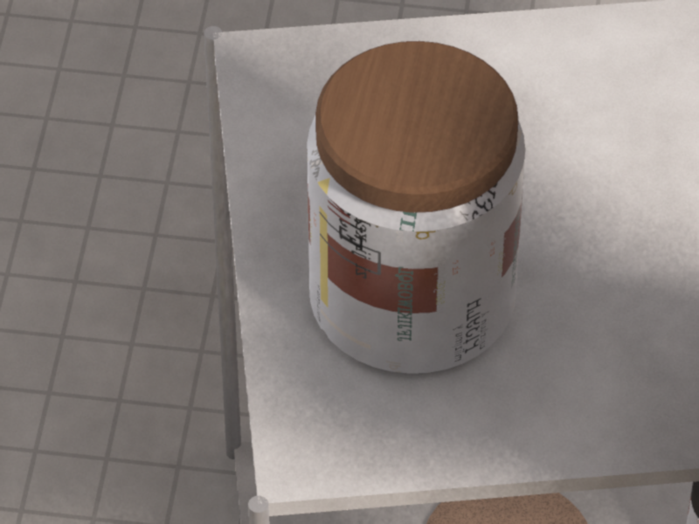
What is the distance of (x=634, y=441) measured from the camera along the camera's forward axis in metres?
1.278

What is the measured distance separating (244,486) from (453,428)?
0.379m

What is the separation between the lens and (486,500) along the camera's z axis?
1.635 meters

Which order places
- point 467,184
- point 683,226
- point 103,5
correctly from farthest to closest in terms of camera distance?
point 103,5 > point 683,226 > point 467,184

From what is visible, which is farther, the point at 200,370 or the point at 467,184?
the point at 200,370

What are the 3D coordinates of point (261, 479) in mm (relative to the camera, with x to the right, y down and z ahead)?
(-35, 86, 1267)

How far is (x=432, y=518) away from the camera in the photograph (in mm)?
1628

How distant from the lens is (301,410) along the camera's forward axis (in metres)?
1.288

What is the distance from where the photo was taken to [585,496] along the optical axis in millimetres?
1641

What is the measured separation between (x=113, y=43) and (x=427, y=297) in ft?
2.079

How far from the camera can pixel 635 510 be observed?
5.368 ft

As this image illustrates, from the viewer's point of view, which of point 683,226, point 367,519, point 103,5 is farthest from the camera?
point 103,5

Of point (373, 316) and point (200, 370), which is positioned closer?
point (373, 316)

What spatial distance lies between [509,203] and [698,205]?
0.472 ft

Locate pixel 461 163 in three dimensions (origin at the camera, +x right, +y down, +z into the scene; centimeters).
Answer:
(4.3, -3.7, 121.5)

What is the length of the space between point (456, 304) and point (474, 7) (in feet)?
2.057

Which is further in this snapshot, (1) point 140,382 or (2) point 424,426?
(1) point 140,382

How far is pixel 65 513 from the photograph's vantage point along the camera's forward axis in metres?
1.646

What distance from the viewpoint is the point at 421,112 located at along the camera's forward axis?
1231 mm

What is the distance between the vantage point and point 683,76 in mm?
1399

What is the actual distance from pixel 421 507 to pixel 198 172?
10.28 inches

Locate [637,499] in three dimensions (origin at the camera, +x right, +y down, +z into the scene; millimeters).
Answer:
(147, 122, 1640)

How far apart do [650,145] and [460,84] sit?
16.1 cm
